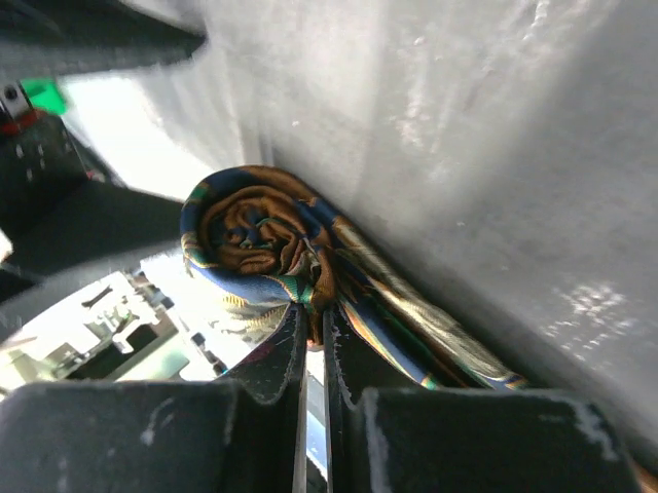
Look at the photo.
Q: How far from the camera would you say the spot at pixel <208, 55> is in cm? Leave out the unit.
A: 13.5
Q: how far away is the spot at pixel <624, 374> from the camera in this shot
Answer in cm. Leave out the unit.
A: 8.7
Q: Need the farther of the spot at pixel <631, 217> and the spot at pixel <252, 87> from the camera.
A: spot at pixel <252, 87>
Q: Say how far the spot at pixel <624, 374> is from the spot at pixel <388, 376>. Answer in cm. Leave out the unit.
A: 5.3
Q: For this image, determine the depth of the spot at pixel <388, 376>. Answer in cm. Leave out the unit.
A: 7.9
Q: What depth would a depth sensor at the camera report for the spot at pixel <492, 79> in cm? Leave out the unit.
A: 6.8
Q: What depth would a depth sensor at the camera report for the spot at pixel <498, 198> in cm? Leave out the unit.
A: 8.3
